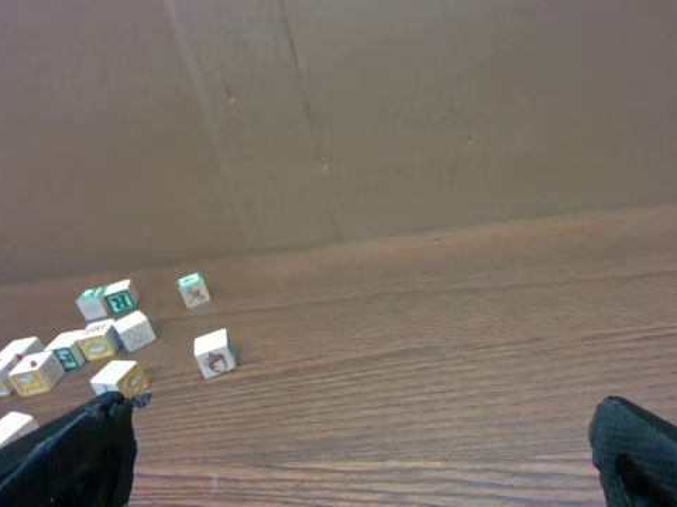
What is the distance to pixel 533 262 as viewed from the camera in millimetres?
481

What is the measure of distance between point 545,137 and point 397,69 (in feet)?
0.65

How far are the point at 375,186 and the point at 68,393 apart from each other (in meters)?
0.41

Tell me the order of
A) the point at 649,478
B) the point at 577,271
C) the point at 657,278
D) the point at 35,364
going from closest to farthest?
the point at 649,478 → the point at 657,278 → the point at 577,271 → the point at 35,364

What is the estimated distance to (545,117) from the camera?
52.5 cm

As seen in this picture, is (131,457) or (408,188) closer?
(131,457)

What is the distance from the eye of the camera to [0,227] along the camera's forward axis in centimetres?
80.3

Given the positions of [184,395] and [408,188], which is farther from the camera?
[408,188]

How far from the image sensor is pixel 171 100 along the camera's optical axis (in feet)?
2.03

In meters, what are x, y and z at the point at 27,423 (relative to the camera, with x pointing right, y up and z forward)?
(-0.257, -0.141, 0.398)

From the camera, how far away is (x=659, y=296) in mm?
379

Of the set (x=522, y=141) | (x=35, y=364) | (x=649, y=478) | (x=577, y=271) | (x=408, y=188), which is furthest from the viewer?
(x=408, y=188)

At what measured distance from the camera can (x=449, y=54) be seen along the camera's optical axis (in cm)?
51.7

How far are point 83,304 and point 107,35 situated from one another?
34.3 cm

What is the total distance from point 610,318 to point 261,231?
1.546 feet

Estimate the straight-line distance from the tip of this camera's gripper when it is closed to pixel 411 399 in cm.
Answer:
26.8

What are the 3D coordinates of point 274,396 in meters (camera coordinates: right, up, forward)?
(-0.053, -0.120, 0.390)

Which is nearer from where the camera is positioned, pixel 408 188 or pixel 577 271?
pixel 577 271

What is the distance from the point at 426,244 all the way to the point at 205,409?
326 mm

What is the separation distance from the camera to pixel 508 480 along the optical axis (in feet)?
0.88

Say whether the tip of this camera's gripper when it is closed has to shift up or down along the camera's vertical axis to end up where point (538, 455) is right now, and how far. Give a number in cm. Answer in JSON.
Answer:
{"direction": "down", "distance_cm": 9.2}

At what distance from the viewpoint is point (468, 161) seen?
569 mm

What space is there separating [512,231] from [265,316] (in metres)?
0.32

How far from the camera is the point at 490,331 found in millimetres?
396

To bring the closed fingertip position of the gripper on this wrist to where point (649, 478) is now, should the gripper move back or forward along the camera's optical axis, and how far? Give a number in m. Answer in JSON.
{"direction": "back", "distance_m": 0.019}

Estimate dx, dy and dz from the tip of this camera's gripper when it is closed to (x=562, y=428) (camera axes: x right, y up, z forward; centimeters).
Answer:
(13.9, -8.1, 19.4)

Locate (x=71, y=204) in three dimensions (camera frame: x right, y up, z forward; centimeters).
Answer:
(-41.5, 7.6, 74.4)
